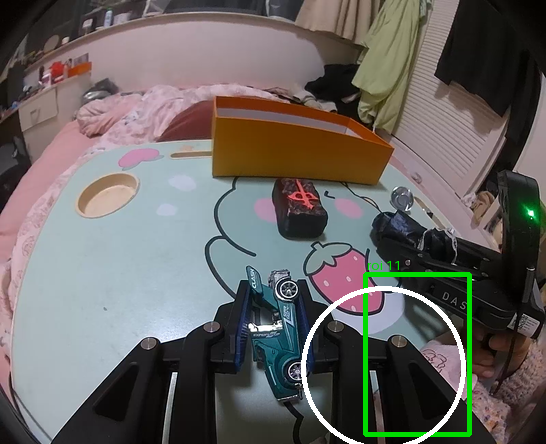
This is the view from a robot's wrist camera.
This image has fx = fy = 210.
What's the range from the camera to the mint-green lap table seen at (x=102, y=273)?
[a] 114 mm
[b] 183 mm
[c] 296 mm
a

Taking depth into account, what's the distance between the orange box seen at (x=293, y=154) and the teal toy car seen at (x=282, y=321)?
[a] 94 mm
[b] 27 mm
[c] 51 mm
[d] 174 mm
d

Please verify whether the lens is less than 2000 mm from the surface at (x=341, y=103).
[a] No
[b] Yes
b

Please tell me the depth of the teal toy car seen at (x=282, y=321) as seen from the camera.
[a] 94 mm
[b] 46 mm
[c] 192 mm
a

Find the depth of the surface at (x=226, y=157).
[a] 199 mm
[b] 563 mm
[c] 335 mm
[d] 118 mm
a

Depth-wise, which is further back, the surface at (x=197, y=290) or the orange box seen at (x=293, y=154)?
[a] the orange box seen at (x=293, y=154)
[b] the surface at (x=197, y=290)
a

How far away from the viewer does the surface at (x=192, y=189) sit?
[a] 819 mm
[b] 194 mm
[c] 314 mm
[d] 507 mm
b

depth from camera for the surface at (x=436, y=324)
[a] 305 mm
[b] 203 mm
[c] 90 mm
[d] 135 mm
d

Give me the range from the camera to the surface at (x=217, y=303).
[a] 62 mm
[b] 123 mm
b

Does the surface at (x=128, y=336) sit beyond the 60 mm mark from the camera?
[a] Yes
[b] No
a

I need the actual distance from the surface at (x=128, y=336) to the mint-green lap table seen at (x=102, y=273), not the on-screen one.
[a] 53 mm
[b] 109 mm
a

